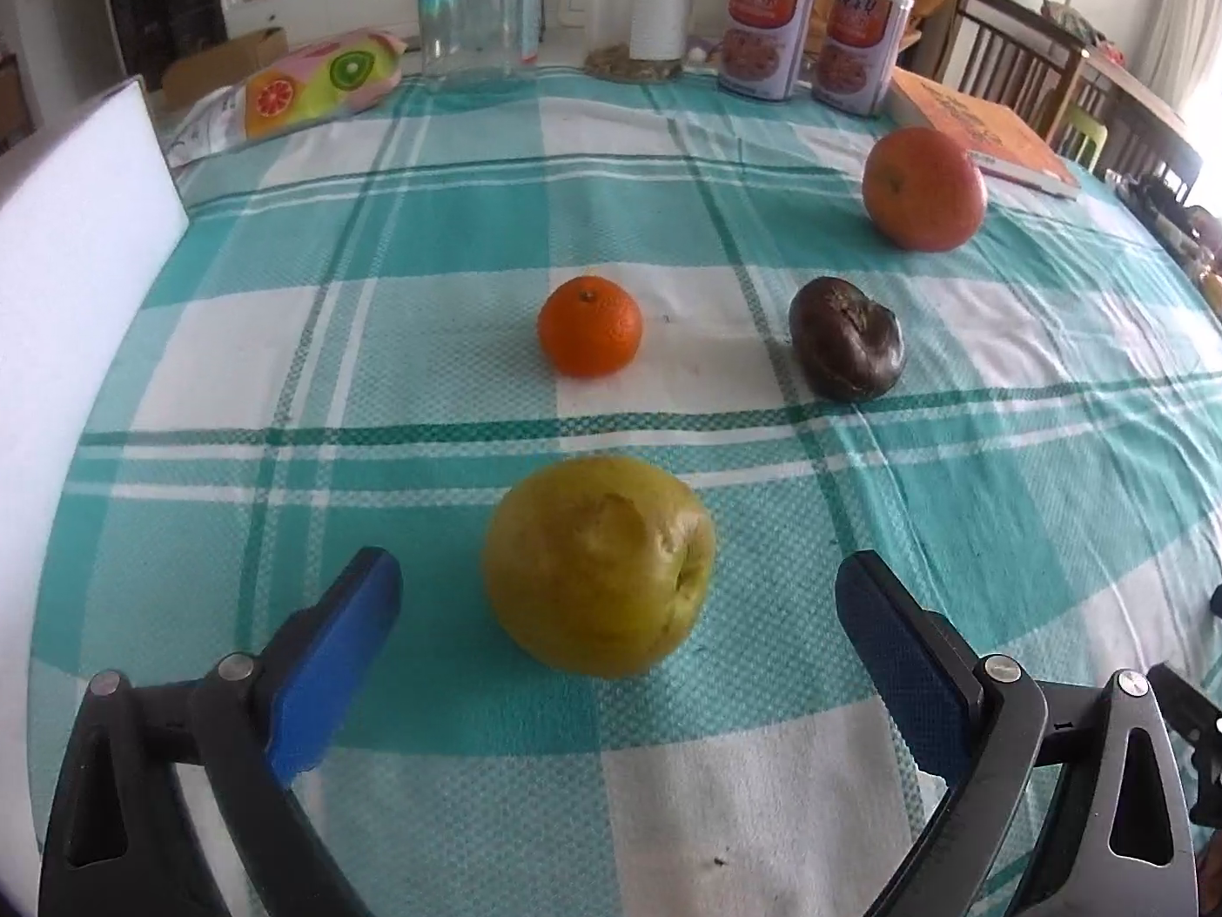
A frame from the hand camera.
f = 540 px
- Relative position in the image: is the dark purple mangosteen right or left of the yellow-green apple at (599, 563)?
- right
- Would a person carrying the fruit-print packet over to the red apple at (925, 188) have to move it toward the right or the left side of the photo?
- right
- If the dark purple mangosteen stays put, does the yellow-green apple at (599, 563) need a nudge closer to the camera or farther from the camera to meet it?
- farther
